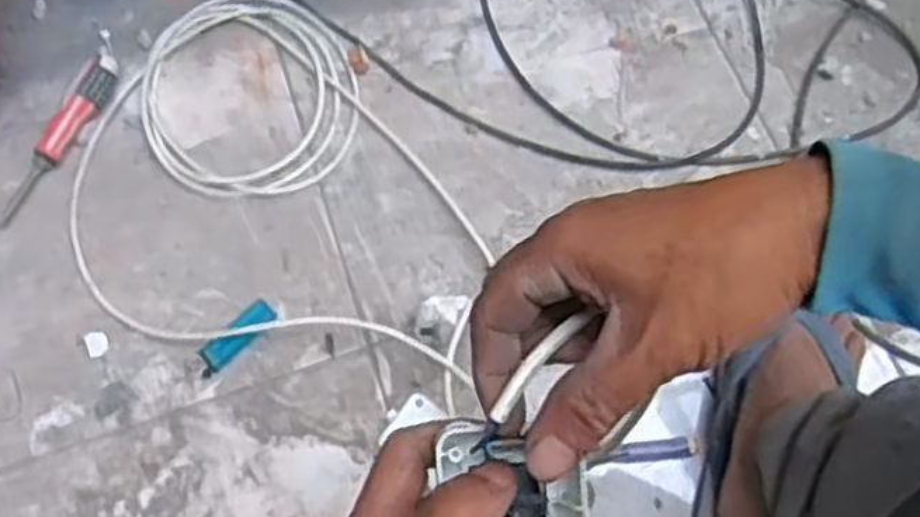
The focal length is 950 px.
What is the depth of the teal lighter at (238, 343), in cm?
78.8
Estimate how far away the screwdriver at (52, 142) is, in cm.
86.7
